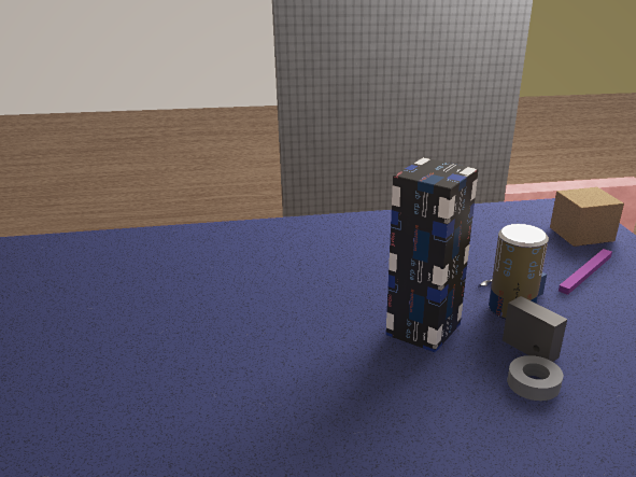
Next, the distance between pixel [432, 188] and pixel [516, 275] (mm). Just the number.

206

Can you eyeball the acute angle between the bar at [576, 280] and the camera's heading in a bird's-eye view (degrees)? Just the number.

45

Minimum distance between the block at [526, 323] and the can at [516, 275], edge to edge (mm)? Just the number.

28

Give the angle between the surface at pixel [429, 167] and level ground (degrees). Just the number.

0

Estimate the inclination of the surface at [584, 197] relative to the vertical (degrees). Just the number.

90

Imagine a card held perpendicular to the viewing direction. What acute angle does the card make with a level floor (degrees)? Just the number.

64

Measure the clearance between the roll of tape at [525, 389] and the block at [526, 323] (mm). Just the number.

13

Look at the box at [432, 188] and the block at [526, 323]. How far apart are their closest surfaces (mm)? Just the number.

63

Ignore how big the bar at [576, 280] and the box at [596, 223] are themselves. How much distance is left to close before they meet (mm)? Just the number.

38

